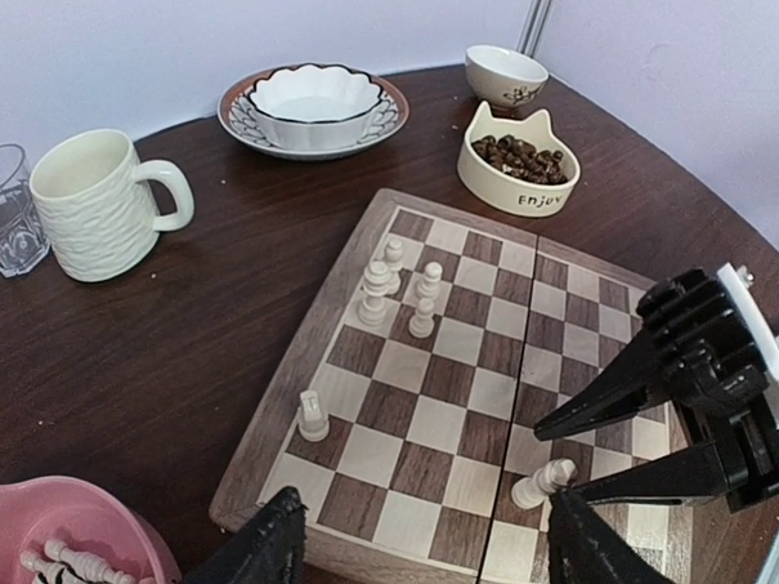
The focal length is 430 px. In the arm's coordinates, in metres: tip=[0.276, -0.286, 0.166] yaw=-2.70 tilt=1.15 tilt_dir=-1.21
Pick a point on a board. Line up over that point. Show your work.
Board: at (404, 487)
Going straight down, the gripper lands at: (384, 560)
Offset right in the image ≈ 0.009 m
Offset up in the image ≈ 0.041 m
Image right, in the arm's axes = (cos(yaw), sin(yaw)) = (cos(-2.70), sin(-2.70)) = (-0.904, -0.427)
Image up, in the arm's axes = (-sin(yaw), cos(yaw)) = (0.427, -0.904)
Move = offset right × image right + offset up × image up = 0.009 × (-0.904, -0.427) + 0.041 × (0.427, -0.904) = (0.009, -0.041) m
New position = tip + move = (0.276, -0.286) + (0.009, -0.041) = (0.285, -0.327) m
Length of the move = √(0.009² + (-0.041)²) = 0.042 m
Lined up already (within 0.02 m)? 0.042 ≥ 0.02, so no
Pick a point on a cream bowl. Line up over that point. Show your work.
Cream bowl: at (522, 197)
Going straight down, the gripper lands at: (384, 560)
Offset right in the image ≈ 0.113 m
Offset up in the image ≈ 0.308 m
Image right, in the arm's axes = (cos(yaw), sin(yaw)) = (cos(-2.70), sin(-2.70)) = (-0.904, -0.427)
Image up, in the arm's axes = (-sin(yaw), cos(yaw)) = (0.427, -0.904)
Move = offset right × image right + offset up × image up = 0.113 × (-0.904, -0.427) + 0.308 × (0.427, -0.904) = (0.029, -0.327) m
New position = tip + move = (0.276, -0.286) + (0.029, -0.327) = (0.305, -0.613) m
Length of the move = √(0.029² + (-0.327)²) = 0.328 m
Lined up already (within 0.02 m)? 0.328 ≥ 0.02, so no
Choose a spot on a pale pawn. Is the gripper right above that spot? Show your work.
Pale pawn: at (376, 275)
Going straight down, the gripper lands at: (384, 560)
Offset right in the image ≈ -0.016 m
Offset up in the image ≈ 0.146 m
Image right, in the arm's axes = (cos(yaw), sin(yaw)) = (cos(-2.70), sin(-2.70)) = (-0.904, -0.427)
Image up, in the arm's axes = (-sin(yaw), cos(yaw)) = (0.427, -0.904)
Move = offset right × image right + offset up × image up = -0.016 × (-0.904, -0.427) + 0.146 × (0.427, -0.904) = (0.077, -0.125) m
New position = tip + move = (0.276, -0.286) + (0.077, -0.125) = (0.353, -0.411) m
Length of the move = √(0.077² + (-0.125)²) = 0.147 m
Lined up (within 0.02 m)? 0.147 ≥ 0.02, so no
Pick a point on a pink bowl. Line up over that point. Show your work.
Pink bowl: at (86, 516)
Going straight down, the gripper lands at: (384, 560)
Offset right in the image ≈ -0.173 m
Offset up in the image ≈ -0.007 m (measured in the arm's xy plane; from this camera angle, the point appears above the landing spot)
Image right, in the arm's axes = (cos(yaw), sin(yaw)) = (cos(-2.70), sin(-2.70)) = (-0.904, -0.427)
Image up, in the arm's axes = (-sin(yaw), cos(yaw)) = (0.427, -0.904)
Move = offset right × image right + offset up × image up = -0.173 × (-0.904, -0.427) + (-0.007) × (0.427, -0.904) = (0.153, 0.080) m
New position = tip + move = (0.276, -0.286) + (0.153, 0.080) = (0.429, -0.206) m
Length of the move = √(0.153² + 0.080²) = 0.173 m
Lined up already (within 0.02 m)? 0.173 ≥ 0.02, so no
